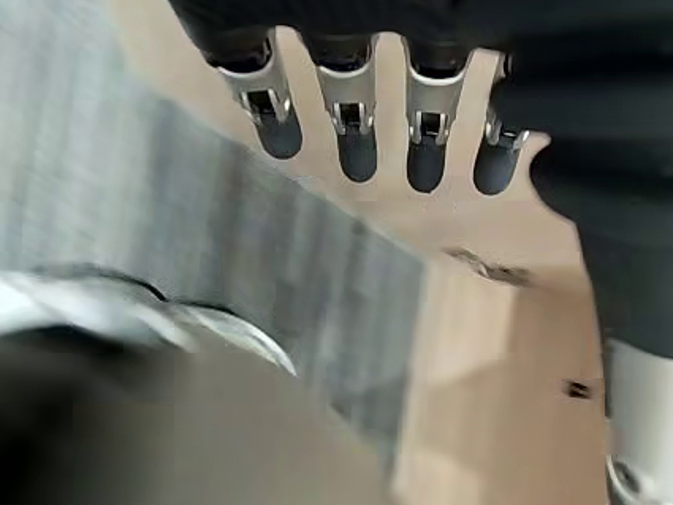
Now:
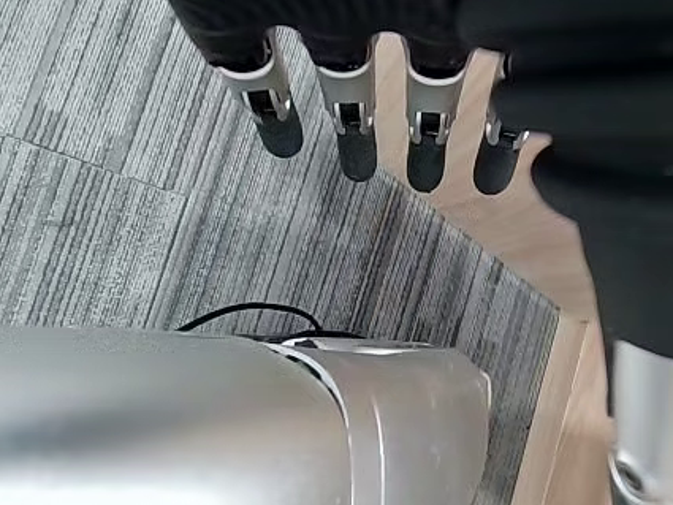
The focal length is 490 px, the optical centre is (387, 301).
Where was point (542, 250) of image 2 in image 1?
[379, 203]
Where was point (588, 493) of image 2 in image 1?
[462, 428]
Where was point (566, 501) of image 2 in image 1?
[441, 438]
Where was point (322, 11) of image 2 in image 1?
on the gripper
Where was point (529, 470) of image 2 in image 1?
[409, 414]
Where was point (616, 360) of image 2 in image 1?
on the gripper
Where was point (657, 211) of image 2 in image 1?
on the gripper
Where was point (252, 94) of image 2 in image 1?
on the gripper
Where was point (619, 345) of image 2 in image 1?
on the gripper
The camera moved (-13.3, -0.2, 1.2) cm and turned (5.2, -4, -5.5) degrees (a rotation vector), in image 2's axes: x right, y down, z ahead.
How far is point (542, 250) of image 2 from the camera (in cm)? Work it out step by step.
In image 1: (379, 203)
Lens distortion: small
Corrected for the turn = (379, 203) rotated by (-5.2, 4, 5.5) degrees = (420, 250)
Shift in x = 420 − 542 = -122 px
Pixels from centre = 420 − 387 = 33 px
Depth = (focal length × move right − pixels from centre × move ahead) / shift = (490 × (-13.3) − 33 × 1.2) / (-122) = (-6517 − 39.6) / (-122) = -6556.6 / (-122) = 53.7 cm
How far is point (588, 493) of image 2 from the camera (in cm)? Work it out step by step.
In image 1: (462, 428)
Lens distortion: small
Corrected for the turn = (462, 428) rotated by (-5.2, 4, 5.5) degrees = (485, 487)
Shift in x = 485 − 588 = -103 px
Pixels from centre = 485 − 387 = 98 px
Depth = (focal length × move right − pixels from centre × move ahead) / shift = (490 × (-13.3) − 98 × 1.2) / (-103) = (-6517 − 117.6) / (-103) = -6634.6 / (-103) = 64.4 cm
